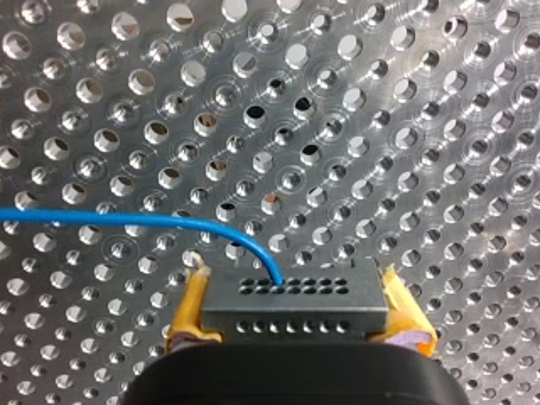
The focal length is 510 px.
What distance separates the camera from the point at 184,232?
228 millimetres

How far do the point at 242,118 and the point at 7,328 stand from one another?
0.153 m

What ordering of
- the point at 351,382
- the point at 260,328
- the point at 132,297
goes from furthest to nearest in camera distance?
the point at 132,297 > the point at 260,328 > the point at 351,382

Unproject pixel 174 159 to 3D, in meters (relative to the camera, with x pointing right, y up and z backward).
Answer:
(-0.039, 0.018, -0.213)

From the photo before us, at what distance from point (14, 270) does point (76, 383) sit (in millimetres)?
72

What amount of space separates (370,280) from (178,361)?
5.3cm

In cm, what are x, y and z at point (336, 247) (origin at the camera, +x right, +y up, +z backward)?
(3.1, -2.1, -23.5)

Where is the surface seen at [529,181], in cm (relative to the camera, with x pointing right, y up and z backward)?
(11.6, 0.9, -22.5)

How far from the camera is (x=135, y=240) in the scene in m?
0.228

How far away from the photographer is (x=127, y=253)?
0.232 meters

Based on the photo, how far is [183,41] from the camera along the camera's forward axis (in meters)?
0.192

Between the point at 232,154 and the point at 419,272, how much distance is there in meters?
0.108

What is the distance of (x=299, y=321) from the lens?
4.39 inches

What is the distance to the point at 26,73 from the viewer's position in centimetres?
19.5

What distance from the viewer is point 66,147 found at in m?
0.210

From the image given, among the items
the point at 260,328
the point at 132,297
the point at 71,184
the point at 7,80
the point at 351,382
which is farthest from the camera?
the point at 132,297

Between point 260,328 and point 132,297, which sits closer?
point 260,328

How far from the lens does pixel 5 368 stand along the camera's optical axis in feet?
0.846

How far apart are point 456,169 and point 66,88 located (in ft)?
0.535

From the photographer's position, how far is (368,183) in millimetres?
221

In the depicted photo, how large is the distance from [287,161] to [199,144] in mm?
37

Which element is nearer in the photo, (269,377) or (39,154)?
(269,377)
